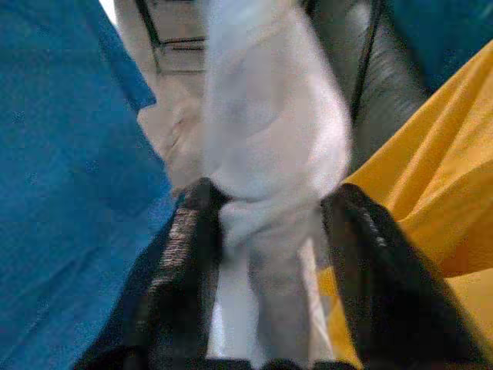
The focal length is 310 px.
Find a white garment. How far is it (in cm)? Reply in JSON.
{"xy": [276, 117], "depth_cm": 8.2}
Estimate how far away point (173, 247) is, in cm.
6.4
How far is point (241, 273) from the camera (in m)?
0.091
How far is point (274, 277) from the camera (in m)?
0.091
